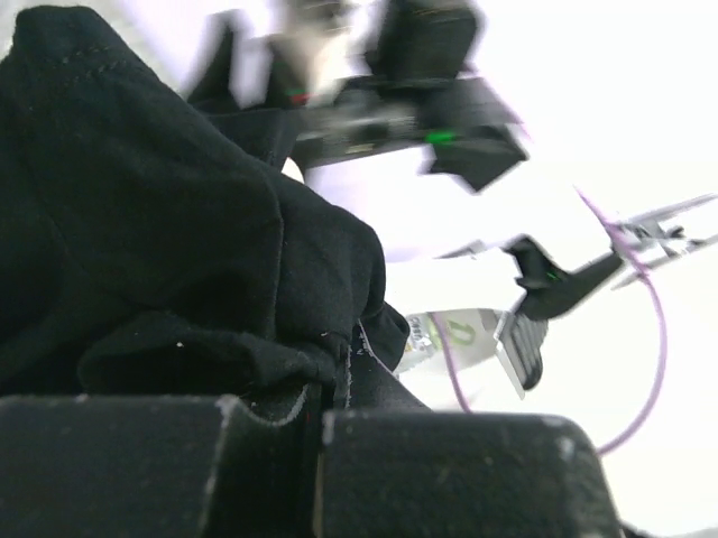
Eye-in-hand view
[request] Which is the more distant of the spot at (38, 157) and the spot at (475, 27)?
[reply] the spot at (475, 27)
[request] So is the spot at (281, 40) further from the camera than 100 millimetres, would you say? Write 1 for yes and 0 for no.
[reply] 1
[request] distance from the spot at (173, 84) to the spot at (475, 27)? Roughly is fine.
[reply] roughly 486 millimetres
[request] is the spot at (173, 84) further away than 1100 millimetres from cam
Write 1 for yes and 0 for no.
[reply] 0
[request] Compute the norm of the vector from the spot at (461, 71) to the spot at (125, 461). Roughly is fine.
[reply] roughly 317 millimetres
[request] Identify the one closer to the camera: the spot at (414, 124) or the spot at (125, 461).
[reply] the spot at (125, 461)
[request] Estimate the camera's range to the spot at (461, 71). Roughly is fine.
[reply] roughly 296 millimetres
